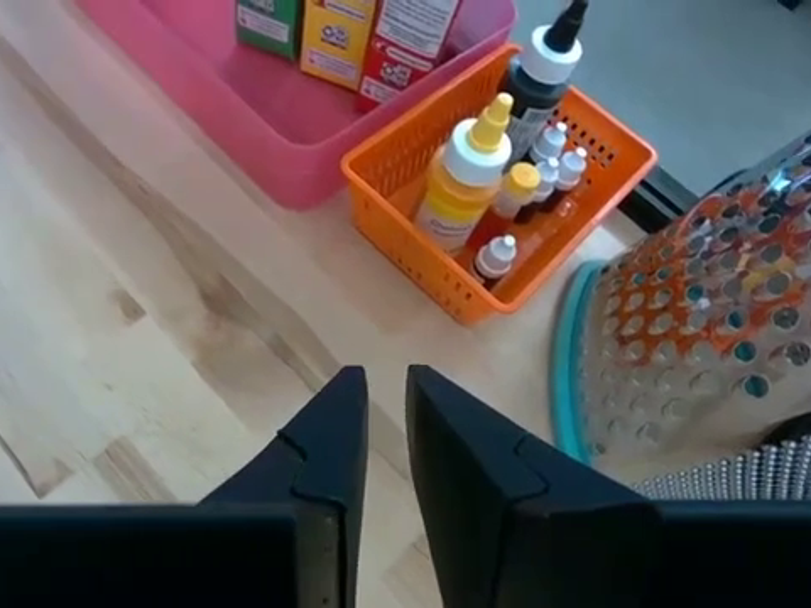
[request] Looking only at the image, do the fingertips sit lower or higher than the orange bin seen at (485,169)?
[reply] lower
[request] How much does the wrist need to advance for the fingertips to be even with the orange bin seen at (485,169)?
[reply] about 5.7 inches
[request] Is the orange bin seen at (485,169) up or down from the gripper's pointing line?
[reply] up
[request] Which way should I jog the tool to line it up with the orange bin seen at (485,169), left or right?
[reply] right
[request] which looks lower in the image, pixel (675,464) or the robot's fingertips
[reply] pixel (675,464)
